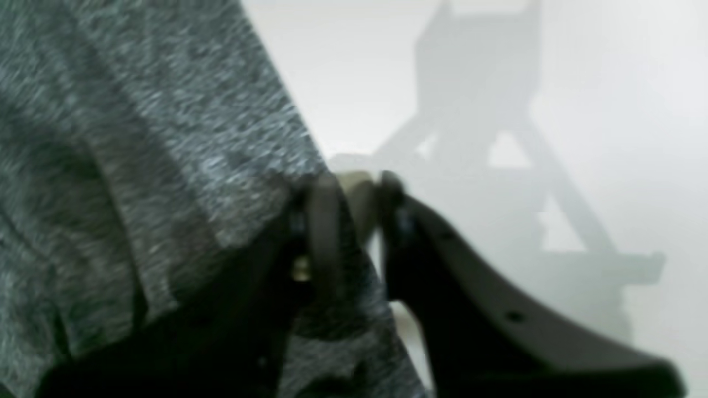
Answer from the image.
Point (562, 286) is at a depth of 11 centimetres.
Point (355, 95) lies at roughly 10 centimetres from the camera.
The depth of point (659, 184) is 10 centimetres.
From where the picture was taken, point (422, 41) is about 10 centimetres away.
